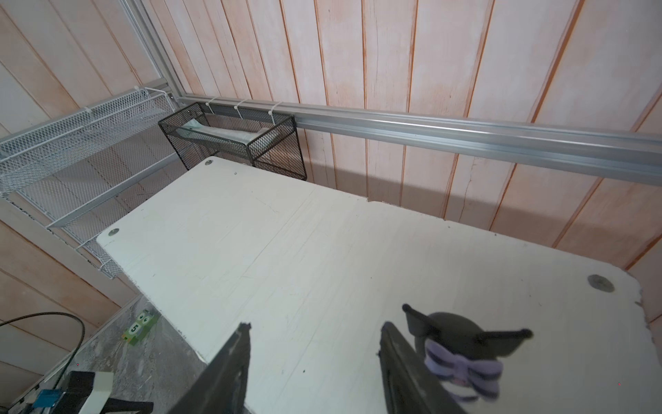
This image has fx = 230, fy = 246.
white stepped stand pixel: White stepped stand not visible
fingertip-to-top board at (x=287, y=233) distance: 16 centimetres
